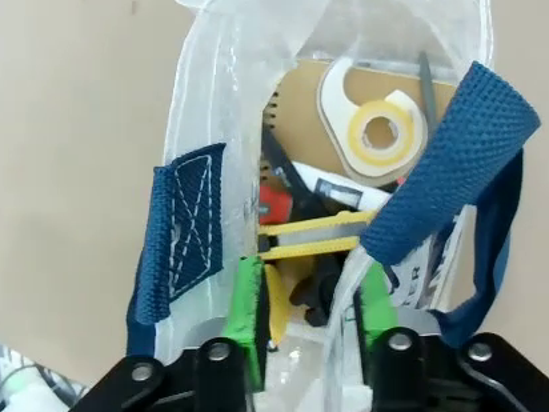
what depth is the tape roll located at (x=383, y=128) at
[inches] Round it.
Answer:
12 inches.
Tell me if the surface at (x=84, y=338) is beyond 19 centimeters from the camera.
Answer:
Yes.
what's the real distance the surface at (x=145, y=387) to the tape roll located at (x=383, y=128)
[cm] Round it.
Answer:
25 centimeters.
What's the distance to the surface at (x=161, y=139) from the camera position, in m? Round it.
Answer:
0.41 meters.
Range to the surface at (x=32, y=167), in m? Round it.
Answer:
0.44 meters.
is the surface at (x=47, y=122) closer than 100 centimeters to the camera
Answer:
Yes.
